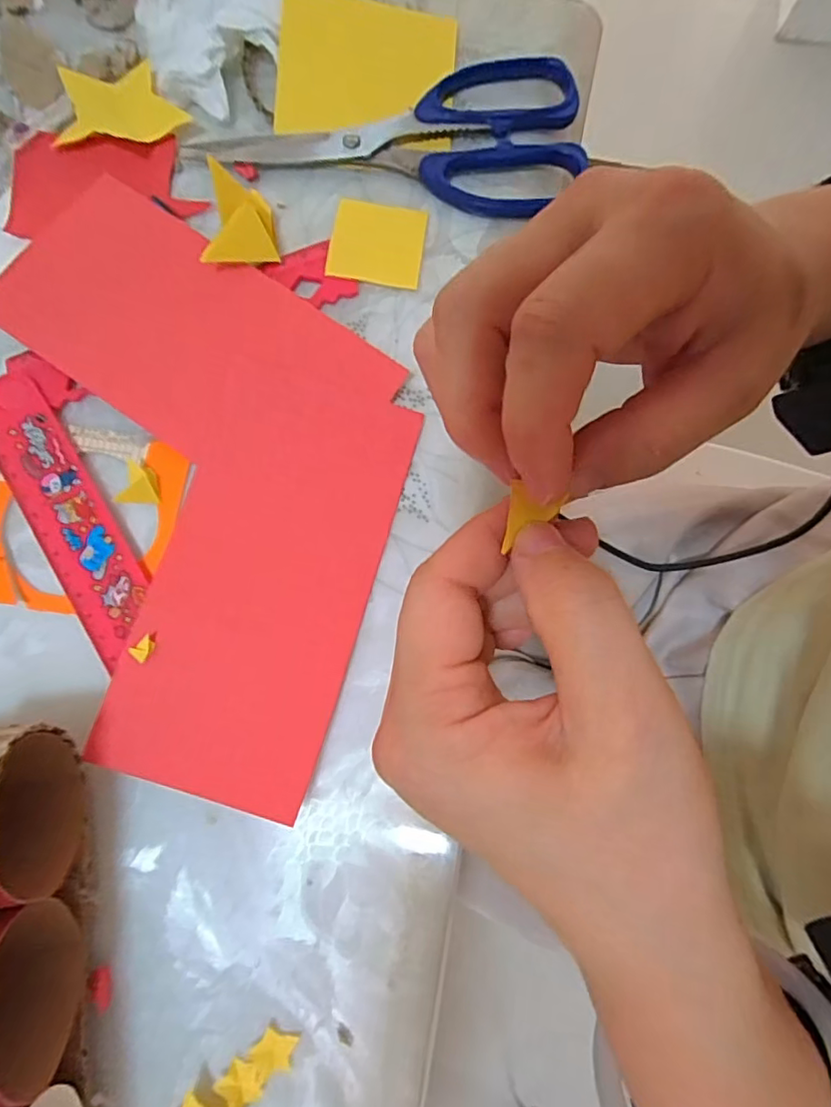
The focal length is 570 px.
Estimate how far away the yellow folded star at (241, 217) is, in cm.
24.5
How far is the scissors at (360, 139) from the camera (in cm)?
26.7
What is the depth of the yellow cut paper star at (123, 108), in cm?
26.9
